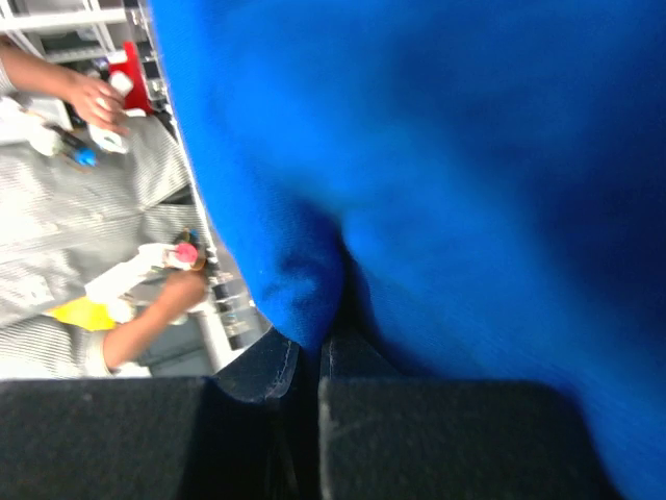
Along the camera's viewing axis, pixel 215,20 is 9.7 centimetres out.
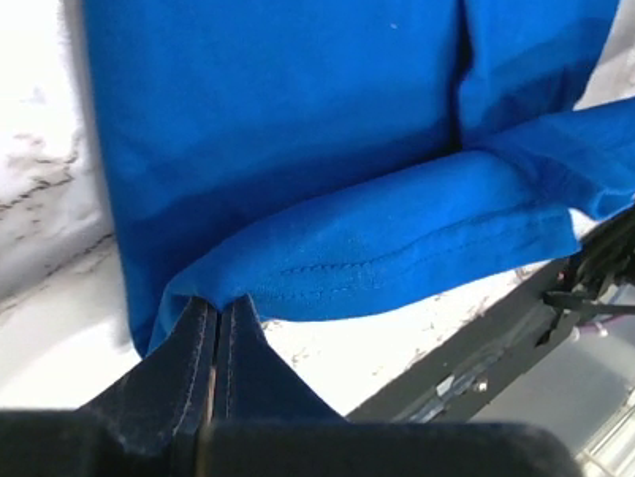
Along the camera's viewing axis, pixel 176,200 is 16.2 centimetres out.
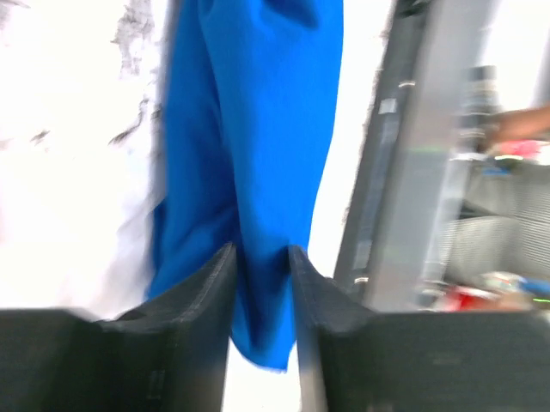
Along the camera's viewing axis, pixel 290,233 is 14.7 centimetres out.
